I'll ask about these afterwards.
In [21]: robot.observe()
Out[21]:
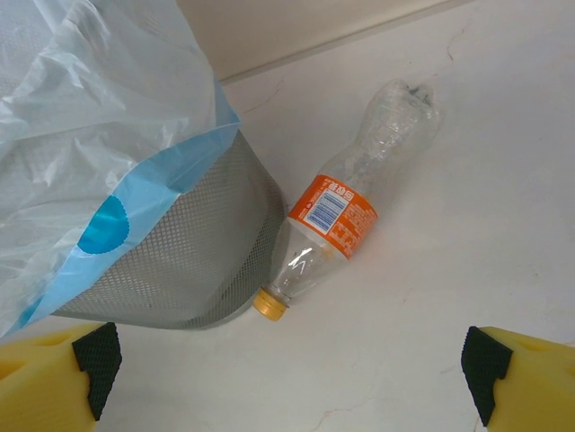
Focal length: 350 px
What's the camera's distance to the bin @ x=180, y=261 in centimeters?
24.9 cm
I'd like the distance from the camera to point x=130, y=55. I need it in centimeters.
15.6 cm
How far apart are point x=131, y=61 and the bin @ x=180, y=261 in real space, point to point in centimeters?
13.8 cm
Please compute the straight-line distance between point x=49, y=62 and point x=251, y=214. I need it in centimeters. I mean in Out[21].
21.0 cm
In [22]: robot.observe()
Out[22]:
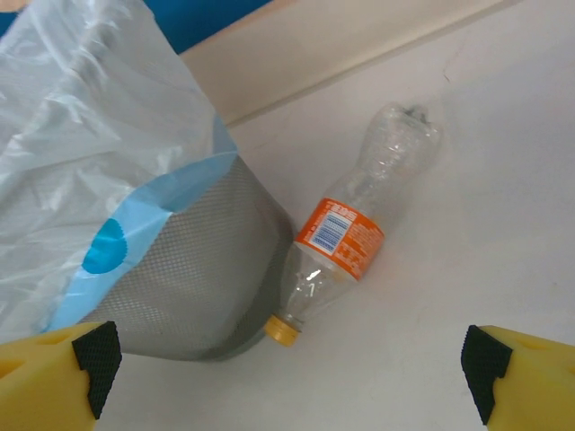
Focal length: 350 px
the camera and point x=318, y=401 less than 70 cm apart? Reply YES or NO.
YES
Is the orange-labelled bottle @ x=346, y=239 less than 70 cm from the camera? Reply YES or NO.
YES
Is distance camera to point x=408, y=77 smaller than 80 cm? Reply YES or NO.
YES
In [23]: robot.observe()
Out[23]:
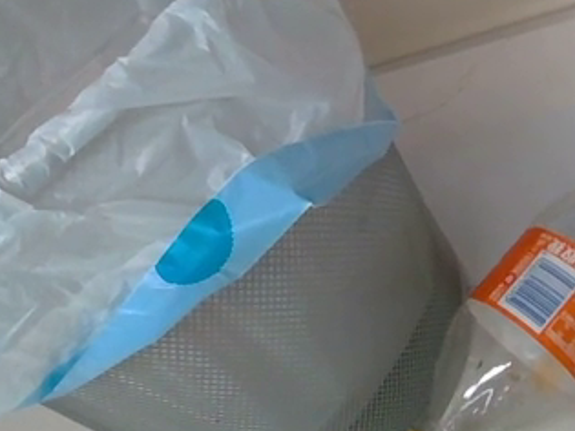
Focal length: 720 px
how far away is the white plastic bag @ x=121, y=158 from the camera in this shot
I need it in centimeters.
21.1 cm
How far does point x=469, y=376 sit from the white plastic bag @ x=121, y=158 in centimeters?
21.3 cm
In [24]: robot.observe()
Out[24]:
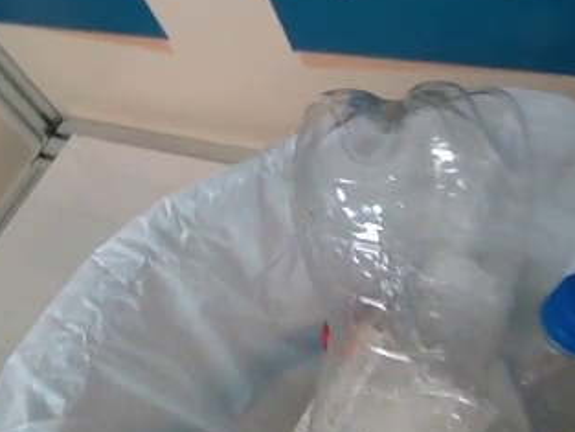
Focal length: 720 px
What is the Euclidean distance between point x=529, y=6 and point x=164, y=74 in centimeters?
35.8 cm
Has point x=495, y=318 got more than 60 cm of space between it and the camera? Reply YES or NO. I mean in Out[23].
NO
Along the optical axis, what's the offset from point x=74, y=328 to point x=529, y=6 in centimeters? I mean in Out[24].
14.5 cm
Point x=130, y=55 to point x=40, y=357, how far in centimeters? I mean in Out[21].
13.3 cm
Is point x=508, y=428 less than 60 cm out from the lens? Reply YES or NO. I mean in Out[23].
YES
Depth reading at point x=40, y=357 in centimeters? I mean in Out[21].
7.0 cm
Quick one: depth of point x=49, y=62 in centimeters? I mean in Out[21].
13.2 cm
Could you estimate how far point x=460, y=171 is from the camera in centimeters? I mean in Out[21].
34.0 cm
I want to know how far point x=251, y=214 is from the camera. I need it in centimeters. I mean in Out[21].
32.7 cm
